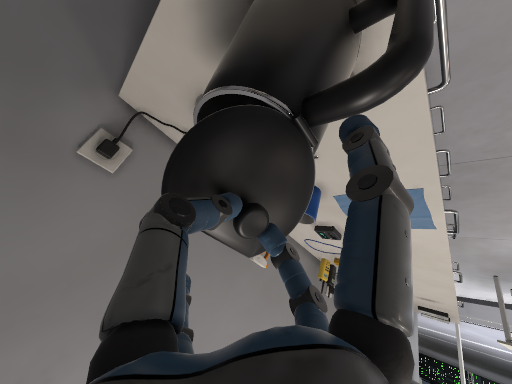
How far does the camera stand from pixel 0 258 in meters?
0.364

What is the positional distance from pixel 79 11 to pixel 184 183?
704 mm

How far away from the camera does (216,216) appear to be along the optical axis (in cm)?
8.8

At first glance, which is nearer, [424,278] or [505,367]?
[424,278]

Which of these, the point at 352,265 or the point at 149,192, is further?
the point at 149,192

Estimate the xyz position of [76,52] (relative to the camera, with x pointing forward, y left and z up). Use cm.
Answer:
(46.7, 44.0, 34.2)

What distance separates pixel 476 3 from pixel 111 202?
1.449 meters

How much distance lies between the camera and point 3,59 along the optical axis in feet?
1.268

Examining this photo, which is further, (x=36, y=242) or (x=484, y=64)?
(x=484, y=64)

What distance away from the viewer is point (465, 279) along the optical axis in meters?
2.749

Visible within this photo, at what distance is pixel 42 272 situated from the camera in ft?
1.312

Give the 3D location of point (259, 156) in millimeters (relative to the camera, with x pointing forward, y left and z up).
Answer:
(123, -2, 23)

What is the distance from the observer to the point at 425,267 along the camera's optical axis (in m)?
0.741

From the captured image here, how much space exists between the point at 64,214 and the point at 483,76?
1.677m

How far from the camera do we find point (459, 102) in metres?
1.010

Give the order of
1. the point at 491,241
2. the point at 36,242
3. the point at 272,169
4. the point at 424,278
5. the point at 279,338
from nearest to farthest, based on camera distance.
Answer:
the point at 279,338 < the point at 272,169 < the point at 36,242 < the point at 424,278 < the point at 491,241

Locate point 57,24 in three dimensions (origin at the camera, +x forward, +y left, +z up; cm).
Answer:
(44.7, 46.6, 39.3)

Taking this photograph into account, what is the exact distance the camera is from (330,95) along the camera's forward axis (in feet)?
0.416

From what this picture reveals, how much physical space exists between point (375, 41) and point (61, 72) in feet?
2.116

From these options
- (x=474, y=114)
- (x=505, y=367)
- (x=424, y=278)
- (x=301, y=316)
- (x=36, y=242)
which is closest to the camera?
(x=301, y=316)

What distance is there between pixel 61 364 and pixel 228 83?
65.6cm

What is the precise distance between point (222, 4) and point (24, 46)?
1.564ft

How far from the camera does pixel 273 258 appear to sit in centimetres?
12.1
